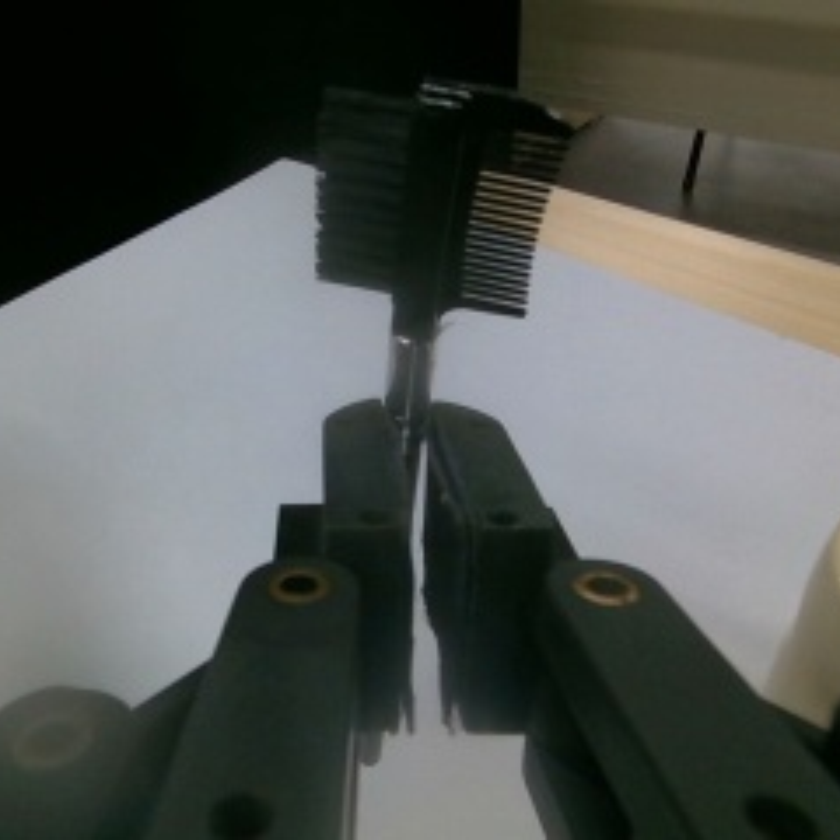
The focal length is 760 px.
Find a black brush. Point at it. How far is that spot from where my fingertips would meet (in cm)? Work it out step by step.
Where the fingertips would meet: pixel (398, 462), depth: about 11.2 cm
Black brush: pixel (439, 162), depth: about 8.4 cm
Ahead = object depth - fingertip depth = 8.4 - 11.2 = -2.8 cm
Right of the fingertips: about 0.2 cm
Down from the fingertips: about -3.5 cm
Straight-line distance = sqrt(ahead^2 + right^2 + down^2) = sqrt((-2.8)^2 + 0.2^2 + (-3.5)^2) = 4.5 cm
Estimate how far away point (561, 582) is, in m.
0.068
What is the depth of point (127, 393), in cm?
40.5
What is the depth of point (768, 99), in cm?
131.5
